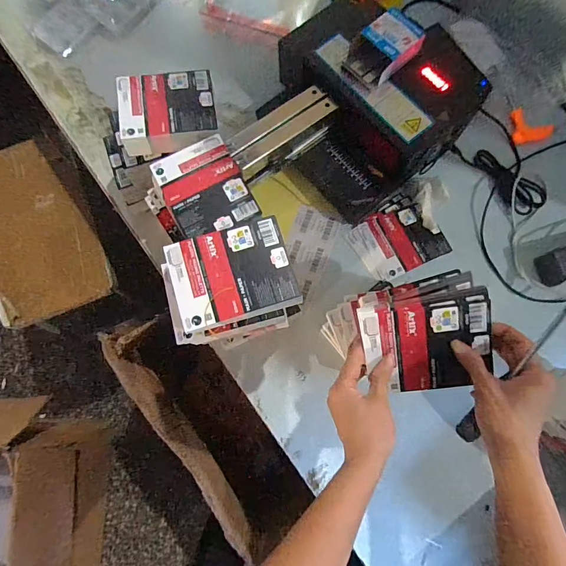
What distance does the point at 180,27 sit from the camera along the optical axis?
734 millimetres

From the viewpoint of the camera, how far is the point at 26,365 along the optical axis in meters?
1.20

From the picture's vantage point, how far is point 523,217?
61.8 centimetres

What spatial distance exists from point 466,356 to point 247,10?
2.537ft

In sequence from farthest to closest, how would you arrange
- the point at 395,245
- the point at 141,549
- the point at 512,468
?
1. the point at 141,549
2. the point at 395,245
3. the point at 512,468

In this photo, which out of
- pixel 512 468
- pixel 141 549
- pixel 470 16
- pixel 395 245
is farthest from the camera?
pixel 141 549

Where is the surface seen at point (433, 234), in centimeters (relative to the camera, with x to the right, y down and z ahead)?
(25.4, -8.2, 61.9)

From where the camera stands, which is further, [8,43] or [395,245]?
[8,43]

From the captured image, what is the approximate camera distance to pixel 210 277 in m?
0.40

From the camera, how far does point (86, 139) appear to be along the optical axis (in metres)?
0.68

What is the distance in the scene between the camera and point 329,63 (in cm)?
56.0

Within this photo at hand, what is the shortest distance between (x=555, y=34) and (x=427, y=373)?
623 millimetres

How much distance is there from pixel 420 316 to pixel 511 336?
3.54 inches

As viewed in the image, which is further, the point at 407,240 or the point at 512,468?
the point at 407,240

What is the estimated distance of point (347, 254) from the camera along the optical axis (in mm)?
618

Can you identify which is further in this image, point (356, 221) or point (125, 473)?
point (125, 473)

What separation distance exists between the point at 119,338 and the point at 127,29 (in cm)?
60.5

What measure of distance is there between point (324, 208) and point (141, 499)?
1036 millimetres

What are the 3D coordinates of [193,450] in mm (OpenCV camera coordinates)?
(-168, 311, 685)

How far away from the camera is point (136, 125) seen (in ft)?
1.61

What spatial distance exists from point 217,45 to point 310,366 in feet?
2.11

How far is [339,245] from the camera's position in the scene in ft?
2.04

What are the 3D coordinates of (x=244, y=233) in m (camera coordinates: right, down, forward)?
(-0.043, -0.056, 0.412)
